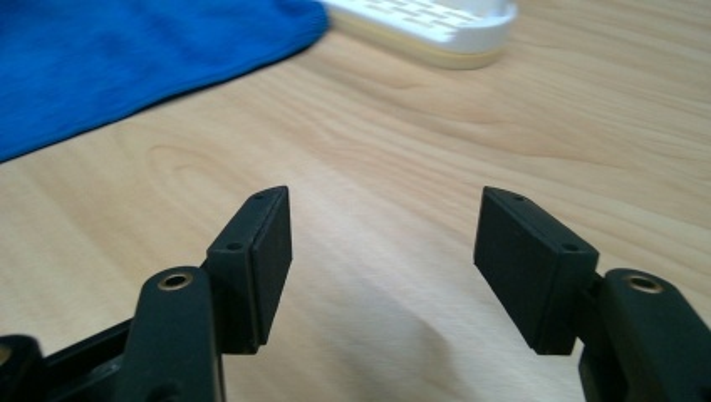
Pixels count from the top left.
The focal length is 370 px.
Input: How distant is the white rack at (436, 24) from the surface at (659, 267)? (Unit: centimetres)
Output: 17.7 cm.
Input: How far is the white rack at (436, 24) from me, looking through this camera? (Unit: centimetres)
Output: 23.0 cm.
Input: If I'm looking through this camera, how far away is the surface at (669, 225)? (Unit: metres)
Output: 0.152 m.
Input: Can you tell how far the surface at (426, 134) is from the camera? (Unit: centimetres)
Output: 18.6 cm.
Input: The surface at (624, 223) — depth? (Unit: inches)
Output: 6.0 in.
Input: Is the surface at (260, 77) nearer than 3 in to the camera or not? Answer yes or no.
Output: No.
